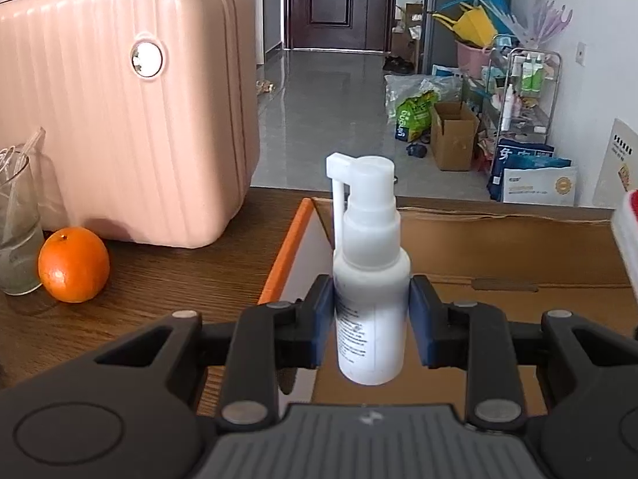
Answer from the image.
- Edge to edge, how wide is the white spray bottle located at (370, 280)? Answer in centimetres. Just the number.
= 2.4
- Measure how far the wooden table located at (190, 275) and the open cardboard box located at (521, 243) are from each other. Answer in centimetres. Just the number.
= 26.9
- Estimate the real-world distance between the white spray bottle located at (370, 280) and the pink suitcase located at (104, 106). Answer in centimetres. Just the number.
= 26.5
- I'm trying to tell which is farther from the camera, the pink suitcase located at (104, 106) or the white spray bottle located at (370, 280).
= pink suitcase
